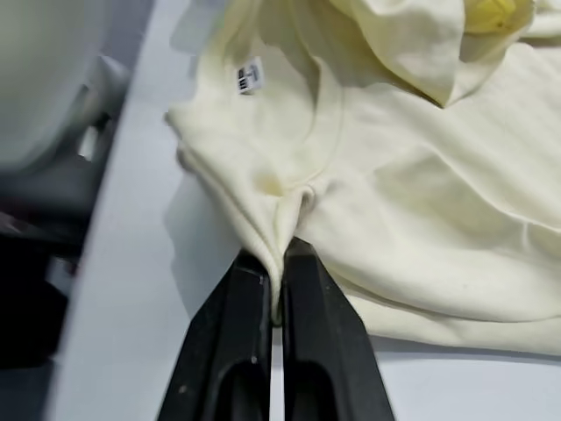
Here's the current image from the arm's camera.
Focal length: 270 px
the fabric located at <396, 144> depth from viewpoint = 6 inches
